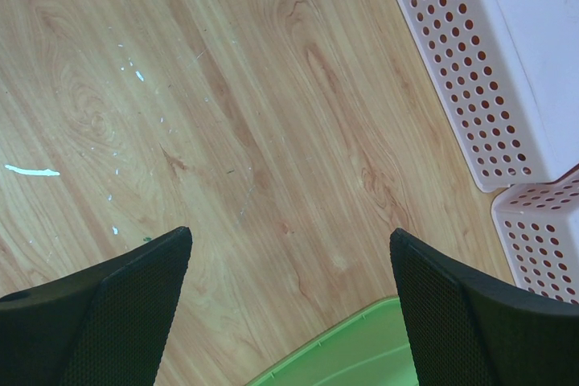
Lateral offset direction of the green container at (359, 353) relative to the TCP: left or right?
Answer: My answer: right.
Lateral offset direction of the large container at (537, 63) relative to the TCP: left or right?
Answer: My answer: right.
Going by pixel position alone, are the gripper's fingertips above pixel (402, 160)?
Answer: No.
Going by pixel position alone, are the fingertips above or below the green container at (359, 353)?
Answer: The fingertips appear above the green container at (359, 353) in the camera image.
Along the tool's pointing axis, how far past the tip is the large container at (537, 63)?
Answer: Roughly 20.0 centimetres ahead of the tips.
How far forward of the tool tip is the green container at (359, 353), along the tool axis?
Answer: Still 0.7 centimetres.
